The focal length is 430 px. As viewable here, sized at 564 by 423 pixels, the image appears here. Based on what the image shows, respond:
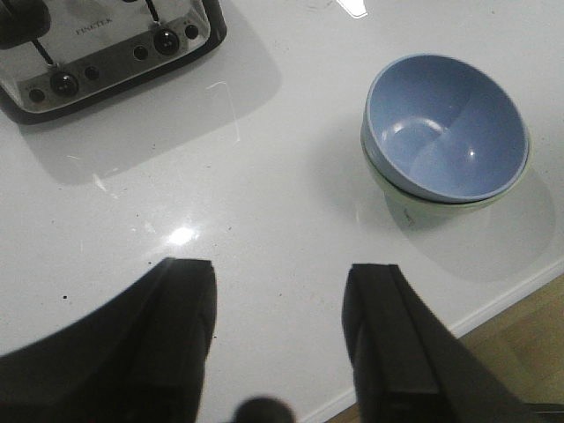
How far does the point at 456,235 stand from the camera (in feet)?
1.227

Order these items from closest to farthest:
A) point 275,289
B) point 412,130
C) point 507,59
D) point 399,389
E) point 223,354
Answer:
point 399,389
point 223,354
point 275,289
point 412,130
point 507,59

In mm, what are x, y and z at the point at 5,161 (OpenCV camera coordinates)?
(-302, -33, 475)

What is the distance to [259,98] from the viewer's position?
0.482 m

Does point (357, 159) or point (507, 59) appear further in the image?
point (507, 59)

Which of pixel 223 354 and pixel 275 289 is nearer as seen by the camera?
pixel 223 354

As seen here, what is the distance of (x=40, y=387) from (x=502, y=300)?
35.3cm

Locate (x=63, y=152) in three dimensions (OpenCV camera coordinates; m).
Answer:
(-0.239, -0.042, 0.473)

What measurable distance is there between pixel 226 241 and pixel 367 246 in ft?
0.416

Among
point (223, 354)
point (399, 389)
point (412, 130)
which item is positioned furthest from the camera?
point (412, 130)

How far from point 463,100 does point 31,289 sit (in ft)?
1.392

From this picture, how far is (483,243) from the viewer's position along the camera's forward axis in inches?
14.48

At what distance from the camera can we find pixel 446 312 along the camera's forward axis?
34.3cm

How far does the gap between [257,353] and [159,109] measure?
290mm

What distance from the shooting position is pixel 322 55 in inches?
19.92

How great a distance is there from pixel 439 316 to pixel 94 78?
1.345 ft

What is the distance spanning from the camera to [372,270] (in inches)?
4.35

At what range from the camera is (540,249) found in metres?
0.360

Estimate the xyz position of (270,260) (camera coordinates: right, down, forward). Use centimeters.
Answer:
(-1.0, 6.0, 38.1)

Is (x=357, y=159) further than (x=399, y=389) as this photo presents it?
Yes

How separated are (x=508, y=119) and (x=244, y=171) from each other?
0.791ft

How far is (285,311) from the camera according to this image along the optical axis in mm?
357

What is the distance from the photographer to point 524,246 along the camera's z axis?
36.3cm
